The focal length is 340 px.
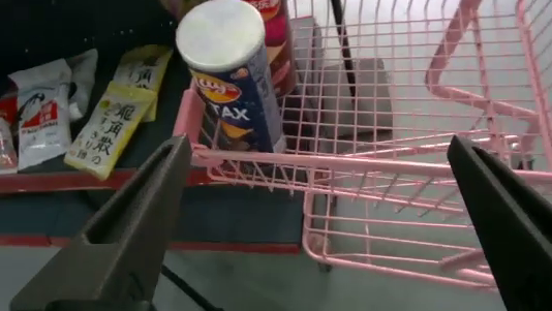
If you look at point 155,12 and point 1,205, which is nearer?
point 155,12

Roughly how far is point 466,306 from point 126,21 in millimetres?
1012

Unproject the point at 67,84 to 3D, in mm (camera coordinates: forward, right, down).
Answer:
(713, -427, -146)

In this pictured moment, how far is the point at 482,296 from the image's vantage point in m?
0.814

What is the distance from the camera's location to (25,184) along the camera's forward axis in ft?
2.378

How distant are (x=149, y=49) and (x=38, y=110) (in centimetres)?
25.1

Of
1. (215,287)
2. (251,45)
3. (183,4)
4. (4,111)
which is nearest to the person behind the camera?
(251,45)

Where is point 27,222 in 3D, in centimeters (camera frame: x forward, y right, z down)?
(116.7, -83.2, 22.6)

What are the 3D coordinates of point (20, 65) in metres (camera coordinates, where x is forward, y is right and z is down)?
(0.846, -0.619, -0.218)

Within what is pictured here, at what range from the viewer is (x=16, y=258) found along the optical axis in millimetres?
1224

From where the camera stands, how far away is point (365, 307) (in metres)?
0.872

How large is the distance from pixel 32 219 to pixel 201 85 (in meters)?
1.189

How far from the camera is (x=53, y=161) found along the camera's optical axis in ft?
2.249

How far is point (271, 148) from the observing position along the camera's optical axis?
0.377 m

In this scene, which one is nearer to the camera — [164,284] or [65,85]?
[65,85]

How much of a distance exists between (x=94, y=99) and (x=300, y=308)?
0.724 metres

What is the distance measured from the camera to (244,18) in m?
0.260

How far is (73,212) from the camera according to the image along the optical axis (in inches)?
44.15

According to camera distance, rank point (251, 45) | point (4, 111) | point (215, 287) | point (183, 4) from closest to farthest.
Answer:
point (251, 45)
point (183, 4)
point (4, 111)
point (215, 287)

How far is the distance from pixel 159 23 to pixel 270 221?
537mm

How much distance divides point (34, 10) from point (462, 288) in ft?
3.745

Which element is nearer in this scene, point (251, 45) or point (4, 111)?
point (251, 45)

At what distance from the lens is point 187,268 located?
3.471 feet
